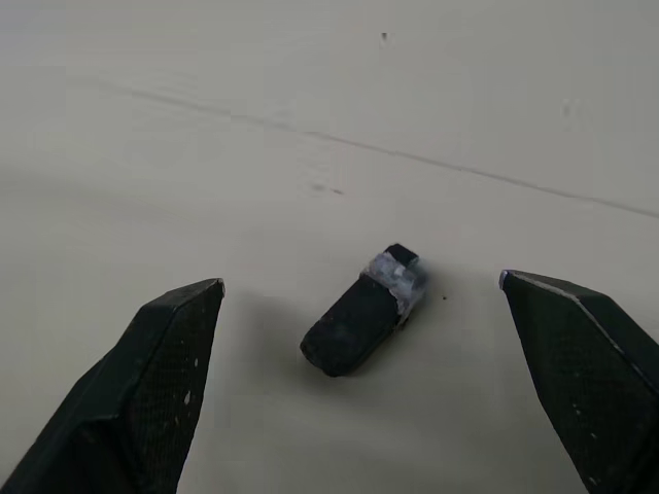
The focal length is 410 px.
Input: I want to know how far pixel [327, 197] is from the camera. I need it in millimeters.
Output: Approximately 144 mm
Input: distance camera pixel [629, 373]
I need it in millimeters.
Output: Approximately 60 mm
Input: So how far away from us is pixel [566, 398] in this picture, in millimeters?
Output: Approximately 74 mm
